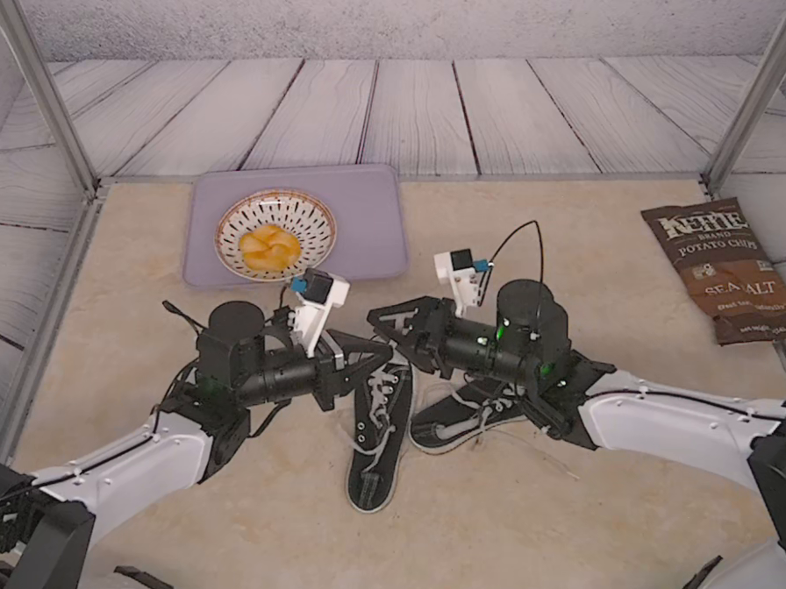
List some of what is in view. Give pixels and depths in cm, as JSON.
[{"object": "lavender tray", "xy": [311, 220], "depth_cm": 115.2}, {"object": "patterned ceramic bowl", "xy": [266, 234], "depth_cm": 109.7}, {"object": "yellow bread roll", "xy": [266, 248], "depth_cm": 108.2}, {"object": "brown potato chips bag", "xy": [746, 302], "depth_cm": 102.1}]
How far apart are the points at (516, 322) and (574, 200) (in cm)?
62.9
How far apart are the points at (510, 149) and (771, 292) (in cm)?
48.3
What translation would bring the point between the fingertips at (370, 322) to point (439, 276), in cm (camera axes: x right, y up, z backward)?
8.1, 5.6, 0.3
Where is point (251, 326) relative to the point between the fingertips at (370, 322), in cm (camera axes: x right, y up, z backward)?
-12.1, 1.5, 12.6
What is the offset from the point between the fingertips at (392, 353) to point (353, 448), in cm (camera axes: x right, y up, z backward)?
-4.7, -14.2, -9.2
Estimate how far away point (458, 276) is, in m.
0.784
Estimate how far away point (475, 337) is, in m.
0.722
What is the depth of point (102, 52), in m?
1.069
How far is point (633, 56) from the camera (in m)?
1.071
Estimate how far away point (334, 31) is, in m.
1.036
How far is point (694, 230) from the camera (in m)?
1.121
